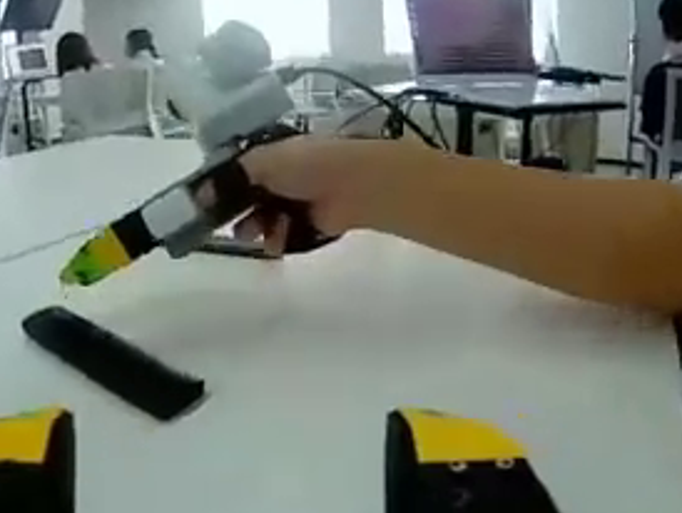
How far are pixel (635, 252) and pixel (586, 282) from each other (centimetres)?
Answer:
I get 4.1 centimetres.
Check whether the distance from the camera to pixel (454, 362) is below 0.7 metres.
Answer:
Yes.
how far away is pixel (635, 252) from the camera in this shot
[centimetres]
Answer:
About 32.0 centimetres.
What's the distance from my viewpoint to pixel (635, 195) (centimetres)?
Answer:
32.7 centimetres or so.
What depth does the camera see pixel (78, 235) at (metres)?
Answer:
0.524 metres, roughly.
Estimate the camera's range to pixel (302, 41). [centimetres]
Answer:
Roughly 487.9 centimetres from the viewpoint.
